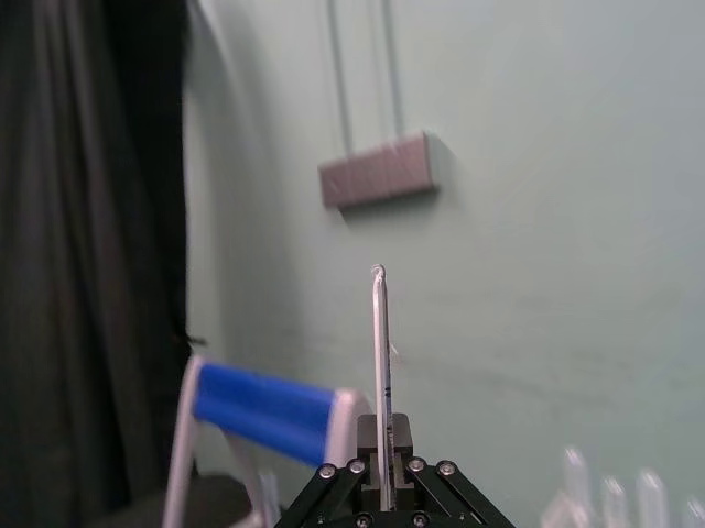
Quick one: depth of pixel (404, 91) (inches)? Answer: 29.9 in
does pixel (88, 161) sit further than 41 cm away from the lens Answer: yes
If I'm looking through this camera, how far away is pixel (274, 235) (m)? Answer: 1.079 m
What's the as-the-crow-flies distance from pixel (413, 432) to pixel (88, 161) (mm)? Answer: 852 mm
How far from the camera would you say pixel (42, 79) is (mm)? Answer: 968 mm
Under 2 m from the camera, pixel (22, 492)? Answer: yes
